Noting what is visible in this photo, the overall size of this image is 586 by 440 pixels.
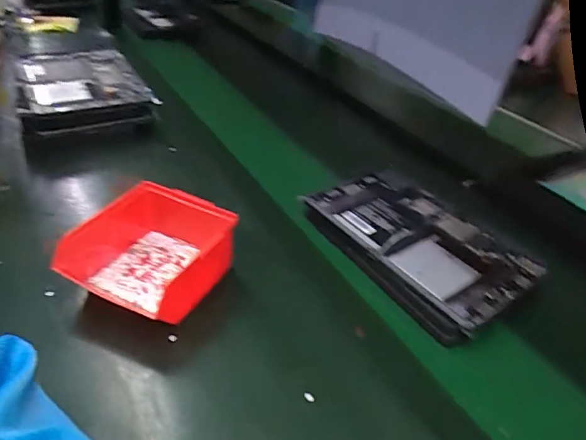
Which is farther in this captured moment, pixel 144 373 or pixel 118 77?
pixel 118 77

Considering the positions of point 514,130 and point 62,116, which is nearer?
point 62,116

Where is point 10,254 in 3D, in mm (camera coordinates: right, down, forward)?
(-391, 47, 625)

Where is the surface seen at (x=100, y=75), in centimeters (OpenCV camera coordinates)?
(-32.8, -24.6, 77.1)

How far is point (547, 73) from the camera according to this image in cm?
131.4

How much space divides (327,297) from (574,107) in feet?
3.868

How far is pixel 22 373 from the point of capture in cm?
26.8

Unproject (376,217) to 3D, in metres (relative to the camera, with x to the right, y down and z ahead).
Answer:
(0.106, -0.004, 0.571)

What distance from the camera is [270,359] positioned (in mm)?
401

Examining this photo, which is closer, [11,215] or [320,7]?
[11,215]

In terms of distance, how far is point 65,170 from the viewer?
2.216 ft

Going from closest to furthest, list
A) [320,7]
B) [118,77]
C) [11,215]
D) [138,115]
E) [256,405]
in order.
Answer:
[256,405] → [11,215] → [138,115] → [118,77] → [320,7]

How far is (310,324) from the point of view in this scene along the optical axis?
435mm

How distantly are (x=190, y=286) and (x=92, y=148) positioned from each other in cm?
37.3

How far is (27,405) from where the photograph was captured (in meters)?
0.260

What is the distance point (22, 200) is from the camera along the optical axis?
59.4cm

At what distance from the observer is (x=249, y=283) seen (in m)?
0.463

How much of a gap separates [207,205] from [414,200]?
278 millimetres

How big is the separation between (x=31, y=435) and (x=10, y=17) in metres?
1.201

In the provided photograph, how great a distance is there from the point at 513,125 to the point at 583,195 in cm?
71.1

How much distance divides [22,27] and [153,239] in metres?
0.943

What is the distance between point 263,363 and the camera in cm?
39.7

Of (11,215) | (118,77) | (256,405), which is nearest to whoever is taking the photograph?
(256,405)
